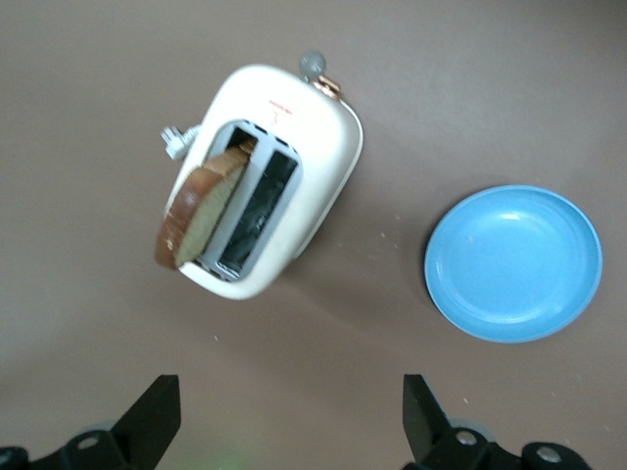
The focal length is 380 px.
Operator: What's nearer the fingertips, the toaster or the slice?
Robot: The slice
